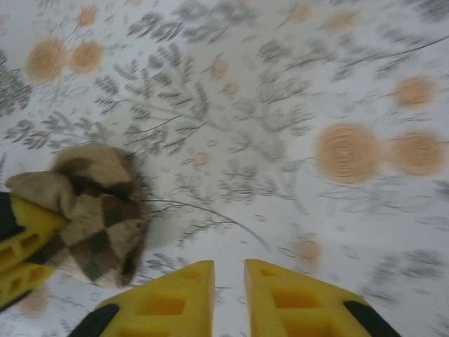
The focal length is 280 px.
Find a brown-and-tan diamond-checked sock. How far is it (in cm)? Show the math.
Location: (89, 184)
Opposite edges: (63, 150), (100, 286)
Apparent span = √((100 - 63)² + (286 - 150)²) = 141 px
Real span ≈ 9.5 cm
Depth = focal length × real span / apparent span = 280 × 9.5 / 141 = 18.9 cm
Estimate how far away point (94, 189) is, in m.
0.18
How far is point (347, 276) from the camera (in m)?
0.17
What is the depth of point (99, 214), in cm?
16.8
